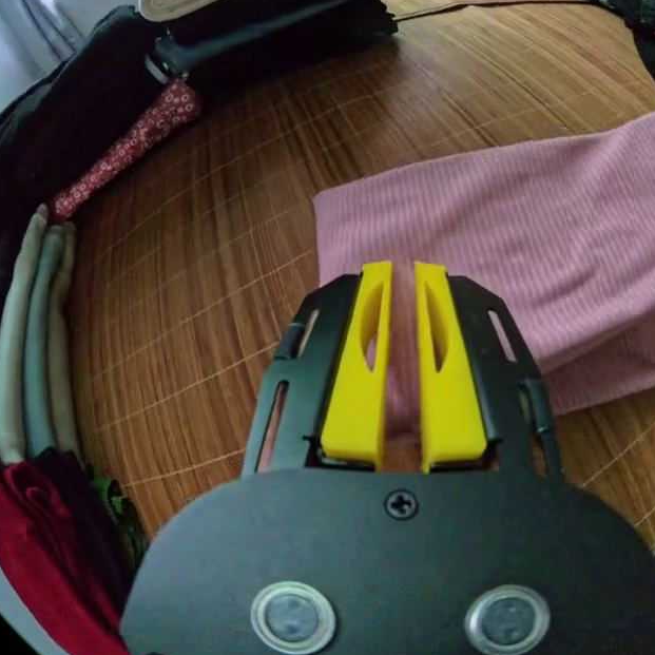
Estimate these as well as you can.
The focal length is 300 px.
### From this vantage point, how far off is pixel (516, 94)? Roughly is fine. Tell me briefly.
The depth is 27 cm.

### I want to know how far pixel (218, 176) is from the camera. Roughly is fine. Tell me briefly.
Roughly 40 cm from the viewpoint.

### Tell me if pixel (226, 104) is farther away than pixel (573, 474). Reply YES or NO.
YES

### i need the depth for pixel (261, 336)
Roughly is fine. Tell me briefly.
About 31 cm from the camera.

